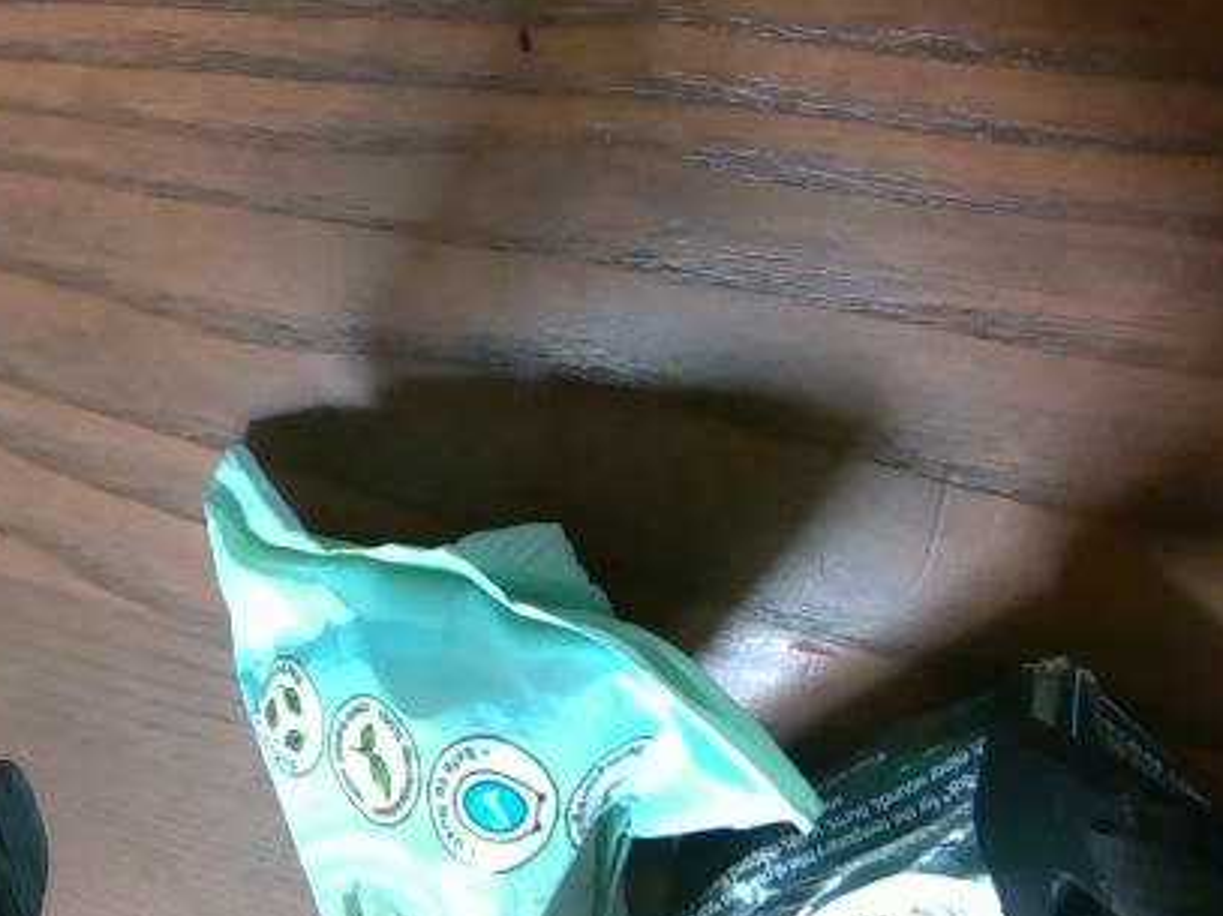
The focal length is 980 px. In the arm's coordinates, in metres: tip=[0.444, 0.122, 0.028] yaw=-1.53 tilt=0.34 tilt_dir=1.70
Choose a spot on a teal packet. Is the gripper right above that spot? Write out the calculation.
Teal packet: pixel (494, 734)
Spot straight below the gripper: (496, 784)
Gap right in the image ~ -0.001 m
Gap up in the image ~ 0.005 m
Image right, in the arm's axes = (cos(yaw), sin(yaw)) = (cos(-1.53), sin(-1.53)) = (0.041, -0.999)
Image up, in the arm's axes = (-sin(yaw), cos(yaw)) = (0.999, 0.041)
Move = gap right * image right + gap up * image up = -0.001 * (0.041, -0.999) + 0.005 * (0.999, 0.041) = (0.005, 0.001) m
Target = tip + move = (0.444, 0.122) + (0.005, 0.001) = (0.449, 0.123) m
Distance to move = sqrt(0.005**2 + 0.001**2) = 0.005 m
Lined up (within 0.02 m)? 0.005 < 0.02, so yes
